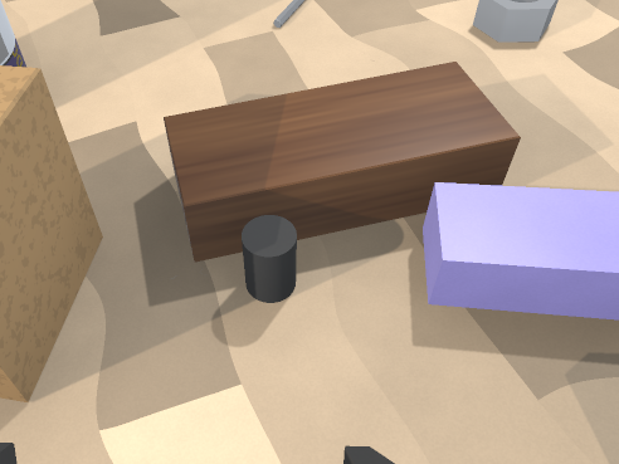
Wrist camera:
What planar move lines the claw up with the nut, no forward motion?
13.4 centimeters right / 7.0 centimeters up
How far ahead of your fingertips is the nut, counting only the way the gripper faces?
Approximately 22.1 centimeters
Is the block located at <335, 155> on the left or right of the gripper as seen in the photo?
Right
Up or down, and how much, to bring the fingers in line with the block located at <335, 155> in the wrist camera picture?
2.2 centimeters up
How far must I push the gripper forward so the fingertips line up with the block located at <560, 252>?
Approximately 9.1 centimeters
